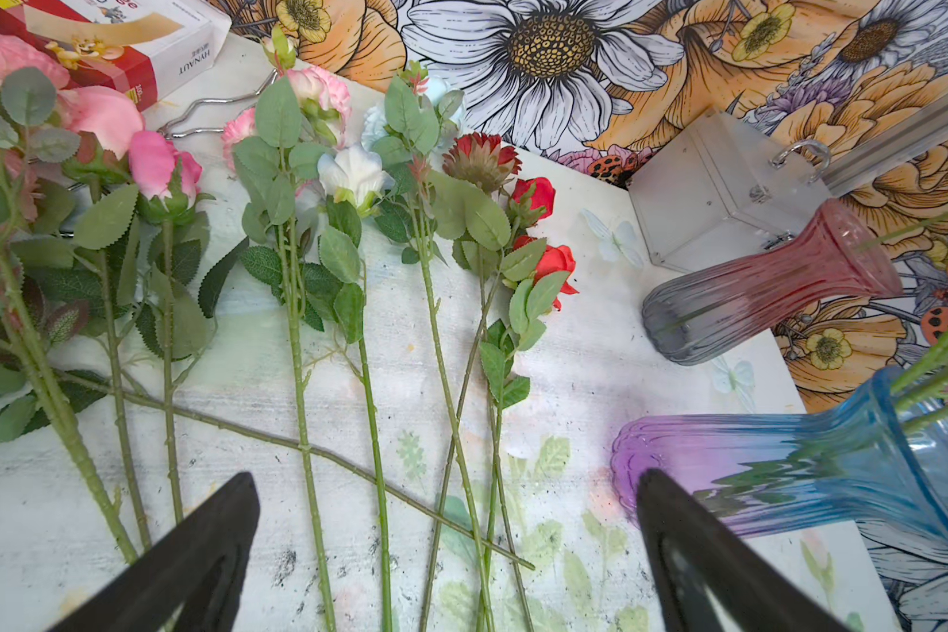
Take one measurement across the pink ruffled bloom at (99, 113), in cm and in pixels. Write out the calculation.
Physical size ≈ 3.2 cm
Edge pixels: (90, 131), (113, 89)
Size in pixels = √((113 − 90)² + (131 − 89)²) = 48 px
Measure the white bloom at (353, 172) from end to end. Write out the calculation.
Physical size ≈ 5.1 cm
Edge pixels: (333, 199), (370, 152)
Size in pixels = √((370 − 333)² + (199 − 152)²) = 60 px
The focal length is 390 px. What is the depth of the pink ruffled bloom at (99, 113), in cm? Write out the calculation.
Depth = focal length × physical size ÷ size in pixels = 390 × 3.2 ÷ 48 = 26.0 cm
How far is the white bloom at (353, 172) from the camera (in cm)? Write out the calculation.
Depth = focal length × physical size ÷ size in pixels = 390 × 5.1 ÷ 60 = 33.1 cm
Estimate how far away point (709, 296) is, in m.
0.452
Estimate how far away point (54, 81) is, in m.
0.236
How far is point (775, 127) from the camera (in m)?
0.586
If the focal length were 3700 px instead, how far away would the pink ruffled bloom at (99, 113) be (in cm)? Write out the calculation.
Depth = focal length × physical size ÷ size in pixels = 3700 × 3.2 ÷ 48 = 246.7 cm
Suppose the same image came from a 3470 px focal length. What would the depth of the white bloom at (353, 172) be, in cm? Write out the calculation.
Depth = focal length × physical size ÷ size in pixels = 3470 × 5.1 ÷ 60 = 294.9 cm
